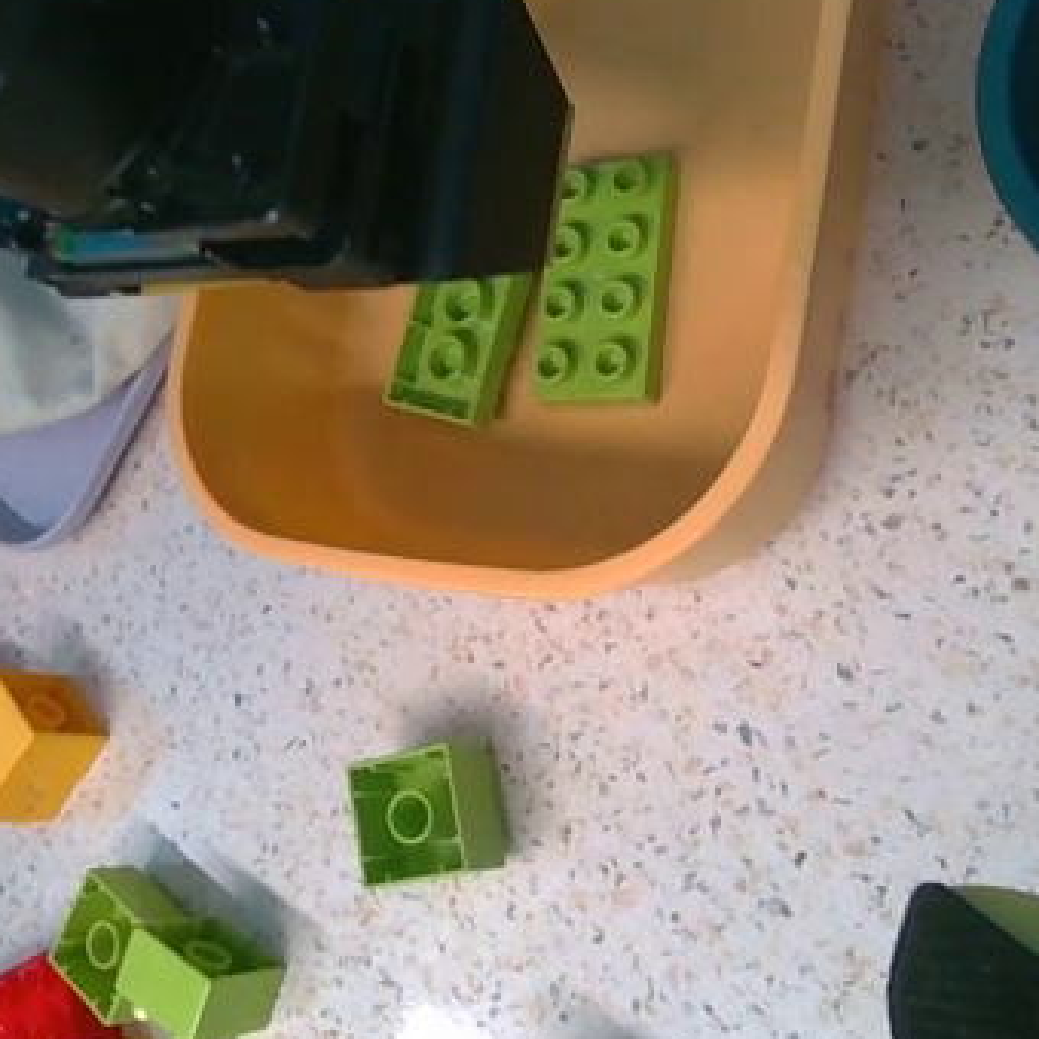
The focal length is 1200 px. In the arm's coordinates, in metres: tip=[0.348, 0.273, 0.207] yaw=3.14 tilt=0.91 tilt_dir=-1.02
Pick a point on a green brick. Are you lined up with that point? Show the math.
Green brick: pixel (426, 814)
Spot straight below the gripper: (922, 878)
Error right in the picture ≈ -0.115 m
Error up in the picture ≈ 0.016 m
Picture right, in the arm's axes = (cos(yaw), sin(yaw)) = (cos(3.14), sin(3.14)) = (-1.000, 0.002)
Picture up, in the arm's axes = (-sin(yaw), cos(yaw)) = (-0.002, -1.000)
Move = error right · picture right + error up · picture up = -0.115 · (-1.000, 0.002) + 0.016 · (-0.002, -1.000) = (0.115, -0.016) m
Target = tip + move = (0.348, 0.273) + (0.115, -0.016) = (0.463, 0.257) m
Length of the move = √(0.115² + (-0.016)²) = 0.116 m
Lined up (within 0.02 m)? 0.116 ≥ 0.02, so no
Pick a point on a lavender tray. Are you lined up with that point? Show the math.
Lavender tray: pixel (29, 462)
Spot straight below the gripper: (922, 878)
Error right in the picture ≈ -0.287 m
Error up in the picture ≈ 0.144 m
Picture right, in the arm's axes = (cos(yaw), sin(yaw)) = (cos(3.14), sin(3.14)) = (-1.000, 0.002)
Picture up, in the arm's axes = (-sin(yaw), cos(yaw)) = (-0.002, -1.000)
Move = error right · picture right + error up · picture up = -0.287 · (-1.000, 0.002) + 0.144 · (-0.002, -1.000) = (0.287, -0.145) m
Target = tip + move = (0.348, 0.273) + (0.287, -0.145) = (0.635, 0.128) m
Length of the move = √(0.287² + (-0.145)²) = 0.322 m
Lined up (within 0.02 m)? 0.322 ≥ 0.02, so no
